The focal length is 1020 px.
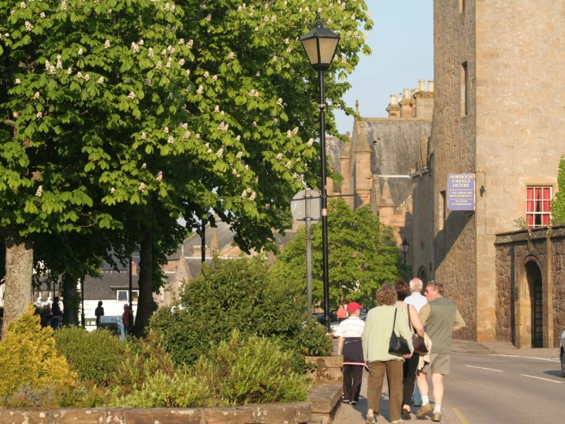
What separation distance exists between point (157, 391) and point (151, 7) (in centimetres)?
1054

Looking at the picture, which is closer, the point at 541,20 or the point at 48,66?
the point at 48,66

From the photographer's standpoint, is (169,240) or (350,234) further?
(350,234)

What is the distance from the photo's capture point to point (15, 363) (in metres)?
10.8

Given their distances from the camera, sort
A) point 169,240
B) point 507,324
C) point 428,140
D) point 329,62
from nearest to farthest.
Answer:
point 329,62
point 169,240
point 507,324
point 428,140

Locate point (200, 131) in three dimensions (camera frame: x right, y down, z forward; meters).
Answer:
(-1.59, -1.57, 19.92)

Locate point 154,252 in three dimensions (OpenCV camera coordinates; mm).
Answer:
(-4145, 1303, 33110)

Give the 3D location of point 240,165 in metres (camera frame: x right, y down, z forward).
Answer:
(-0.86, -0.97, 21.12)

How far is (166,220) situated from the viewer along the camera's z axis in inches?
1029

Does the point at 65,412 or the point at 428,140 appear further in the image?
the point at 428,140

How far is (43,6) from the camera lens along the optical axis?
17.4m

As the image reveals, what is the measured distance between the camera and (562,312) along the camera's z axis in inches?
1417

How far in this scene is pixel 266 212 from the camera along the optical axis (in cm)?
2642

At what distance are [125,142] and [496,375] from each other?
32.3 ft

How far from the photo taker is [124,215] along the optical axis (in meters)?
22.9

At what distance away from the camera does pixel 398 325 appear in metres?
12.1

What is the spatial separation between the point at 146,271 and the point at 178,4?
8.36 metres

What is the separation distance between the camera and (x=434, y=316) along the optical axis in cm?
1340

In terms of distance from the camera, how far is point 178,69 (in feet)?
58.8

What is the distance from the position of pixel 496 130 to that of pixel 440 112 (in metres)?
4.88

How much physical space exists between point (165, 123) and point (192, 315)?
23.0 ft

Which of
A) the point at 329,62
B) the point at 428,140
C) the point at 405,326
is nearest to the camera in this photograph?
the point at 405,326

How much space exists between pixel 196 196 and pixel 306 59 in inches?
208
